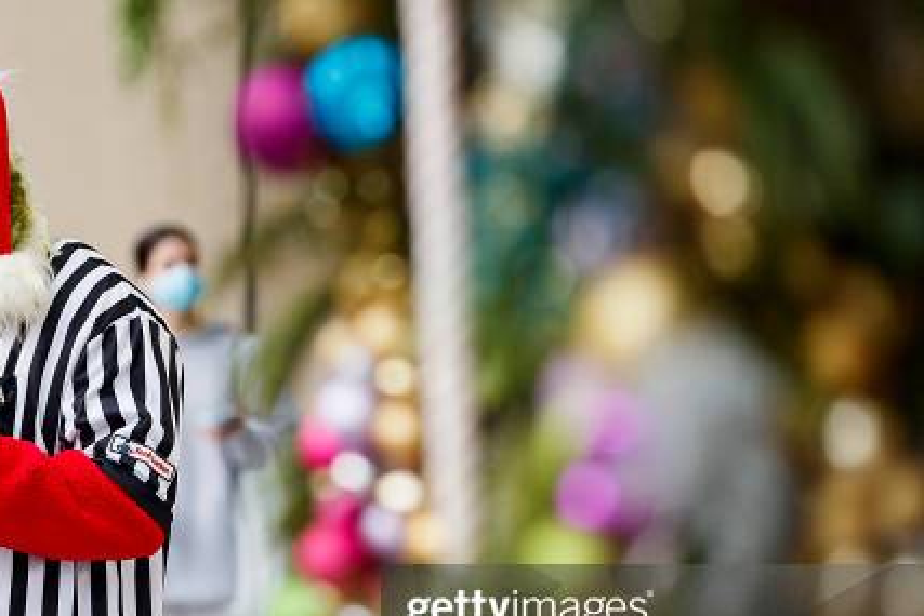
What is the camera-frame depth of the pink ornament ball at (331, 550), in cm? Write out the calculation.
Opposite edges: (294, 558), (368, 558)
True size across the view ≈ 7.4 cm
Size in pixels = 368 − 294 = 74 px
Focal length ≈ 5040 px
Distance from the camera = focal length × true size ÷ size in pixels = 5040 × 7.4 ÷ 74 = 504.0 cm
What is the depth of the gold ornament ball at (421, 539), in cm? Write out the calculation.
Opposite edges: (424, 510), (424, 561)
True size across the view ≈ 5.1 cm
Size in pixels = 561 − 510 = 51 px
Distance from the camera = focal length × true size ÷ size in pixels = 5040 × 5.1 ÷ 51 = 504.0 cm
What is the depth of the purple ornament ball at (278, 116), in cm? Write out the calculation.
Opposite edges: (278, 61), (278, 171)
True size across the view ≈ 10.7 cm
Size in pixels = 171 − 61 = 110 px
Distance from the camera = focal length × true size ÷ size in pixels = 5040 × 10.7 ÷ 110 = 490.3 cm
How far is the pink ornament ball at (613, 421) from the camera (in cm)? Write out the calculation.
Opposite edges: (612, 390), (612, 461)
True size across the view ≈ 5.9 cm
Size in pixels = 461 − 390 = 71 px
Distance from the camera = focal length × true size ÷ size in pixels = 5040 × 5.9 ÷ 71 = 418.8 cm
